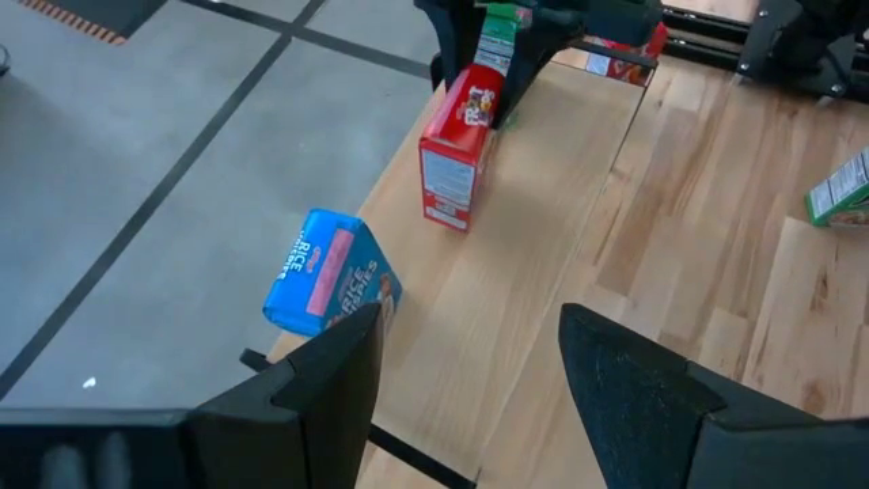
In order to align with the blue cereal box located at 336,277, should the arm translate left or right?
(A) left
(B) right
(A)
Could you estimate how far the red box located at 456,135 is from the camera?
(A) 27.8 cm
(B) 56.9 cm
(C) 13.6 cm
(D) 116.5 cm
(A)
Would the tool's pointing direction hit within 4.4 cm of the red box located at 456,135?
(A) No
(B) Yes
(B)
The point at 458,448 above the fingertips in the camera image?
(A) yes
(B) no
(B)
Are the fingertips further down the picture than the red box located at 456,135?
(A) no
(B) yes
(B)
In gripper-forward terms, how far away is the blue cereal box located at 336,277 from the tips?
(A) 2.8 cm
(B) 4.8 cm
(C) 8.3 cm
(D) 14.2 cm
(D)
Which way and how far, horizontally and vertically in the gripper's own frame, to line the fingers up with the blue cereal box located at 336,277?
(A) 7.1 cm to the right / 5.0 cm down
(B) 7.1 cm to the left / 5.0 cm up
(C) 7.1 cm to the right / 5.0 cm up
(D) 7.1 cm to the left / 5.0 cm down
(D)
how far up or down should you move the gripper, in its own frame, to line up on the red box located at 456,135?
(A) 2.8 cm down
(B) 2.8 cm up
(B)
